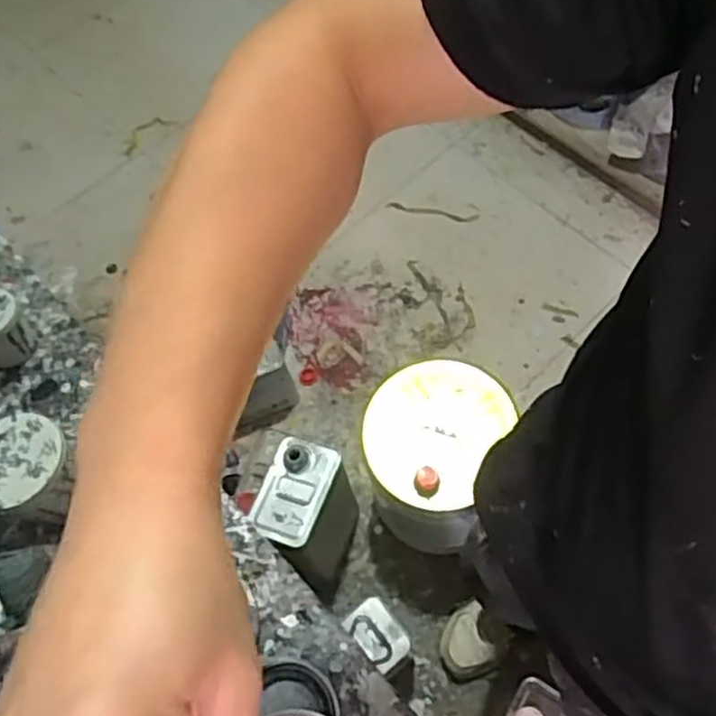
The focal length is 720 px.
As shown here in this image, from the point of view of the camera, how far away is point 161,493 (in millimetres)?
258

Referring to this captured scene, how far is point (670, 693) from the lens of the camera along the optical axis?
39.6 cm

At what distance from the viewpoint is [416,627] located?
4.240ft

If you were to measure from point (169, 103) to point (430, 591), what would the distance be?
129.8cm

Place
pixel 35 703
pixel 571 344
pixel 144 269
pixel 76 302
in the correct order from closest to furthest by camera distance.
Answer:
pixel 35 703, pixel 144 269, pixel 571 344, pixel 76 302

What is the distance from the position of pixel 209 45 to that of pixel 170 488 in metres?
1.812

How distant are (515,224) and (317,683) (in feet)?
3.837

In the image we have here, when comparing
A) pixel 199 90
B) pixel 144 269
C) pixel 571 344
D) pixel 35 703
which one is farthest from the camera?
pixel 199 90

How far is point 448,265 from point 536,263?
0.195m

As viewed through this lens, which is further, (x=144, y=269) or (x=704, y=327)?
(x=144, y=269)

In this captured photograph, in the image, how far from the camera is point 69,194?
1718 mm

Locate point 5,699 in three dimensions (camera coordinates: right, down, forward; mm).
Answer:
(-105, 102, 233)

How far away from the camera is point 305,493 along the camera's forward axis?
1.132 metres

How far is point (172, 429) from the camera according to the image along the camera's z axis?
269mm

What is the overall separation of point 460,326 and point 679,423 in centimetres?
123.4

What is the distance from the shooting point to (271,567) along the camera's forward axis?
72.8cm

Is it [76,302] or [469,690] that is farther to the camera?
[76,302]

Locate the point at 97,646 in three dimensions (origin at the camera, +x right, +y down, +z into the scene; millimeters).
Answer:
(-78, 86, 230)

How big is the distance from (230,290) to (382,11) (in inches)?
5.26

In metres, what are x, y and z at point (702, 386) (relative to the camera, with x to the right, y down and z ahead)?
(0.133, 0.011, 0.269)

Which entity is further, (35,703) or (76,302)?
(76,302)

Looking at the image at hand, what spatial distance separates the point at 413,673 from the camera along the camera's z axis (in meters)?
1.275

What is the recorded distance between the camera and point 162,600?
0.793 ft
